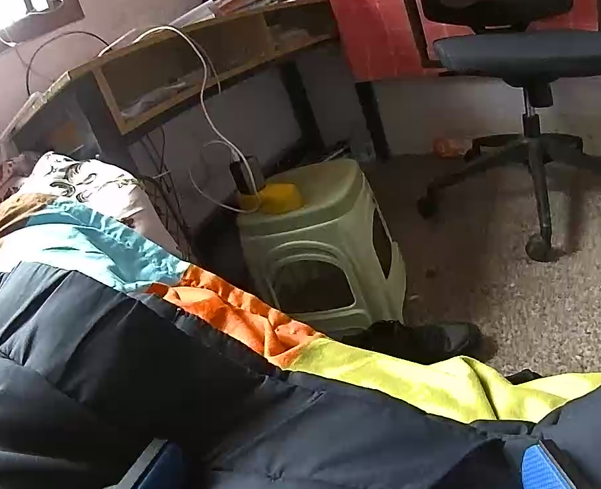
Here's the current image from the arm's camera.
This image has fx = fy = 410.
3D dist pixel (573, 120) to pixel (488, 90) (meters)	0.3
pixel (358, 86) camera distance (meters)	1.5
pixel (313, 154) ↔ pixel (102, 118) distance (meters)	1.1
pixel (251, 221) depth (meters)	0.7
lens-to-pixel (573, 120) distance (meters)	1.1
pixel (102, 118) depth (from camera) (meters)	0.6
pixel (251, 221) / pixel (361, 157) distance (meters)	1.0
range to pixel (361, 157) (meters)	1.6
